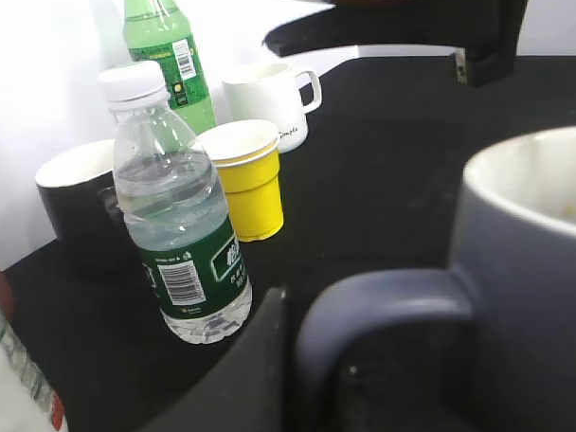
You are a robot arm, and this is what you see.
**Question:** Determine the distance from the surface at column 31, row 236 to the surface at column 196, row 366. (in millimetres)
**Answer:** About 251 millimetres.

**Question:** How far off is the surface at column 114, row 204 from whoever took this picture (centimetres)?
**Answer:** That's 33.9 centimetres.

